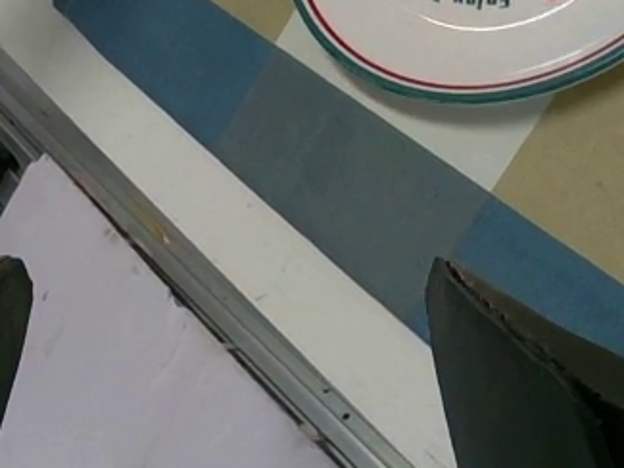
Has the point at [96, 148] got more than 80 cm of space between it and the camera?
nope
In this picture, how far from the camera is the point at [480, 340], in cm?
12.0
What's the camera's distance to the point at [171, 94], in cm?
41.0
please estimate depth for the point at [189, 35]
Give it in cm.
40.8
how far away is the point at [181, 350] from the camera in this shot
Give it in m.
0.386
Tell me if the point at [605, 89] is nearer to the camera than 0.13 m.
nope
